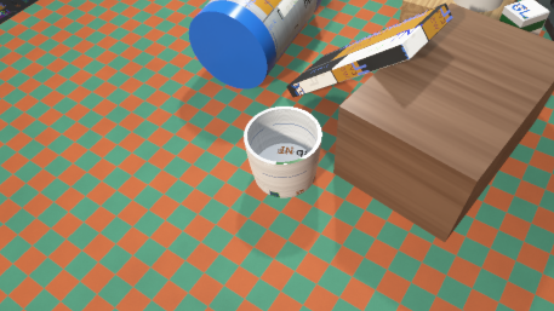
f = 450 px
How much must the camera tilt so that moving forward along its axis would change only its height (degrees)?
40
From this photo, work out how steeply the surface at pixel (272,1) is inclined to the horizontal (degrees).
39
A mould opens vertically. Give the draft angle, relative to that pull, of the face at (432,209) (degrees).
0
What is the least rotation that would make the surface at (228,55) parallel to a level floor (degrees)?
90
